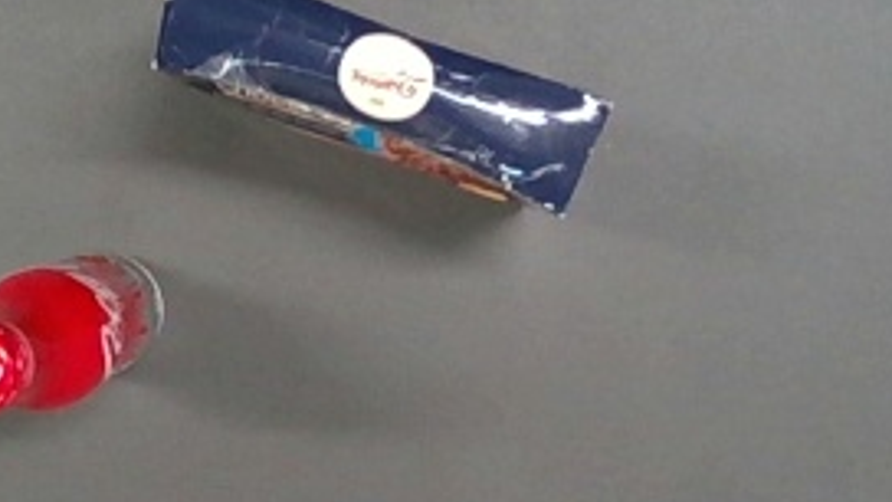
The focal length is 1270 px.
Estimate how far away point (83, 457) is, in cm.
57.5
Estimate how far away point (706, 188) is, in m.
0.56
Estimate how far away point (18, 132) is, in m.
0.56
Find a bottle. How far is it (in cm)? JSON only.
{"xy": [60, 326], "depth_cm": 43.7}
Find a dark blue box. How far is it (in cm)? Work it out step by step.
Position in the image: (500, 129)
Endpoints: (164, 9), (583, 162)
Size in the image = sqrt((583 - 164)^2 + (162 - 9)^2) = 446 px
Physical size: about 15.5 cm
Distance = focal length * physical size / size in the image = 1270 * 15.5 / 446 = 44.1 cm
